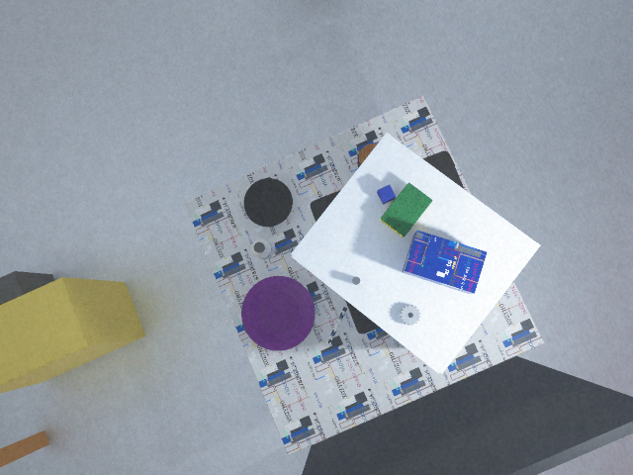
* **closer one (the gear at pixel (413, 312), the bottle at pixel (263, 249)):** the gear
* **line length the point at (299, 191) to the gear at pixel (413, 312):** 0.74 m
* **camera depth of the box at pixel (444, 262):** 1.01 m
